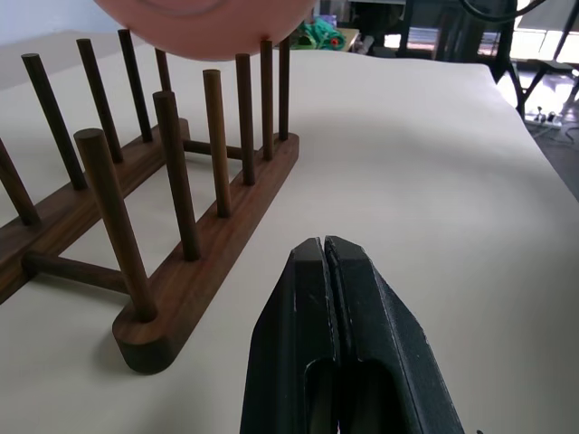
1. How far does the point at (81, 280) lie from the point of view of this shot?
approx. 176mm
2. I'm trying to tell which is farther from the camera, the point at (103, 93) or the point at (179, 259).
the point at (103, 93)
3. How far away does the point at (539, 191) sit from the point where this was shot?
approx. 272mm
